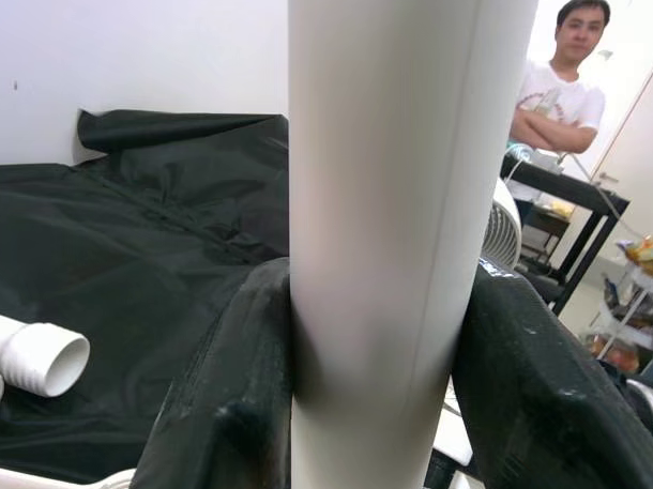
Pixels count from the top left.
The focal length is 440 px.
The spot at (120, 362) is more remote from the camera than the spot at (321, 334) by 32.9 cm.
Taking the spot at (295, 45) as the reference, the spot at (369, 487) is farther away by 2.4 cm.
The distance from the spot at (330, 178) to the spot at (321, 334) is 2.6 cm.
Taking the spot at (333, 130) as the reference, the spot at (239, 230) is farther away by 67.2 cm.
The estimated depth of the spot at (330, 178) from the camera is 6.1 cm.
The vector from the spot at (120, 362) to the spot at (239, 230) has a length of 35.9 cm.
